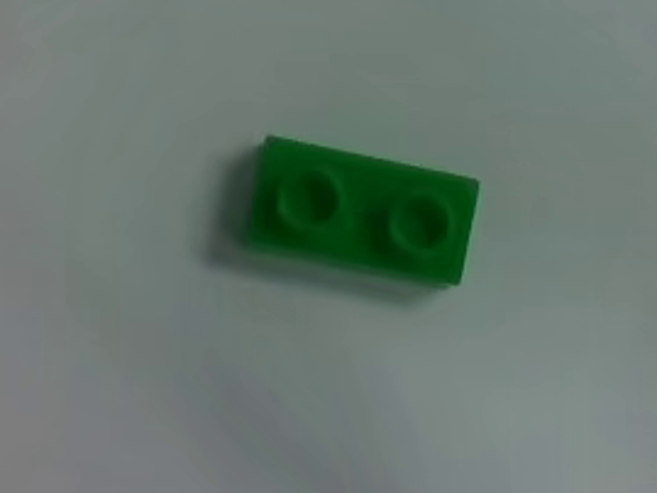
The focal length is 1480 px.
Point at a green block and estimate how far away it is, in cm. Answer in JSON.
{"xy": [343, 208], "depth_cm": 20.4}
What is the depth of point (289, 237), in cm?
20.5
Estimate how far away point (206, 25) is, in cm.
21.4
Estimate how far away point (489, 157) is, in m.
0.217
